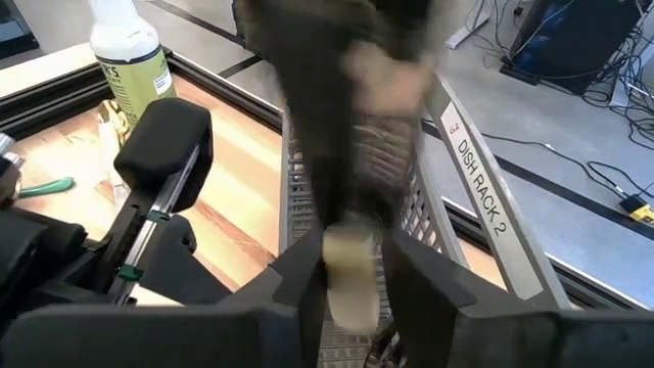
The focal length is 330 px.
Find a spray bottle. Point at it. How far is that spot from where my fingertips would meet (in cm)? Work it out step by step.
Where the fingertips would meet: pixel (357, 238), depth: about 10.9 cm
Spray bottle: pixel (126, 45), depth: about 34.9 cm
Forward = object depth - fingertip depth = 34.9 - 10.9 = 24.0 cm
Right of the fingertips: about -22.1 cm
Down from the fingertips: about -16.2 cm
Distance = sqrt(forward^2 + right^2 + down^2) = sqrt(24.0^2 + (-22.1)^2 + (-16.2)^2) = 36.4 cm
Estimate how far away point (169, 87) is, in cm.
40.7
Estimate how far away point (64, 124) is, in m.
0.441
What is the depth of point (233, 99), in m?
0.490
